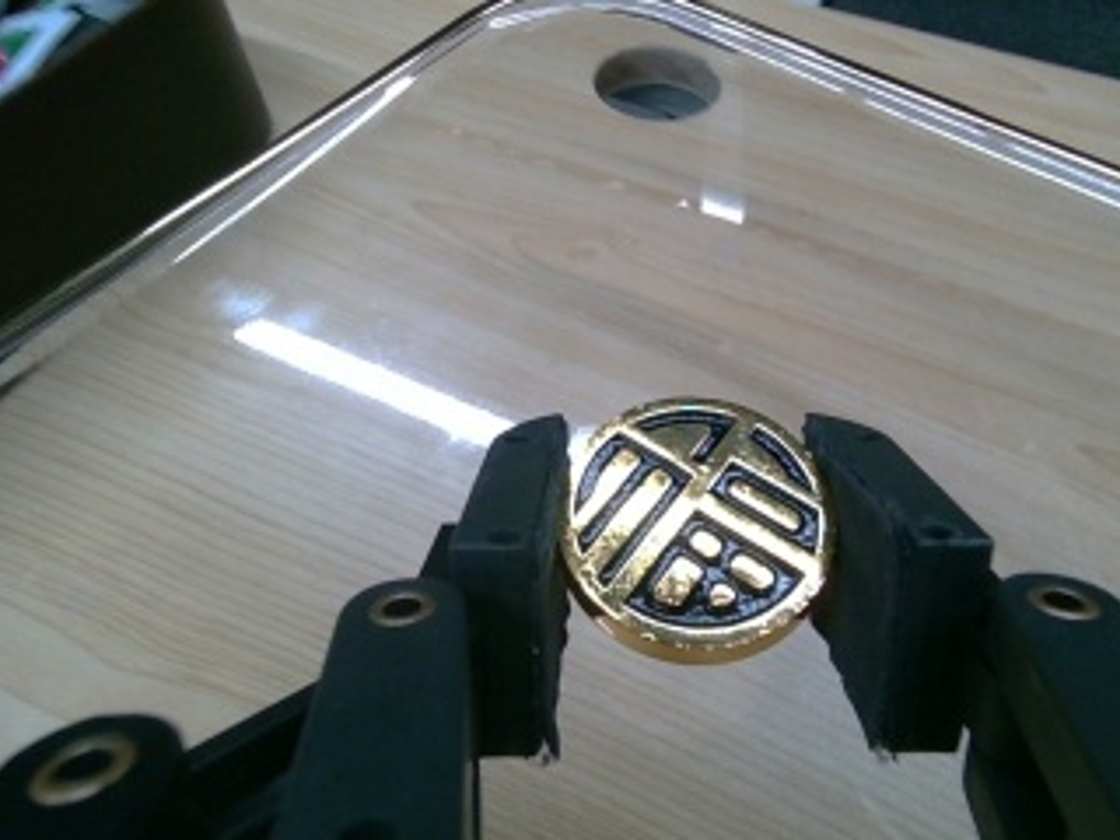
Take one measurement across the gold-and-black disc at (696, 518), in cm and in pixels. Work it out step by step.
Actual size: about 3.2 cm
Edges: (696, 400), (696, 659)
Apparent size = 659 - 400 = 259 px
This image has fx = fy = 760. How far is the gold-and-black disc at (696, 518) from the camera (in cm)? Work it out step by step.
Distance = focal length * actual size / apparent size = 760 * 3.2 / 259 = 9.4 cm
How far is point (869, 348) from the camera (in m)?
0.23
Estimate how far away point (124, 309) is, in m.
0.23
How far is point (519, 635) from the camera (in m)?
0.07
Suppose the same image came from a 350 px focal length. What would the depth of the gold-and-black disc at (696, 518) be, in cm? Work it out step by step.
Distance = focal length * actual size / apparent size = 350 * 3.2 / 259 = 4.3 cm
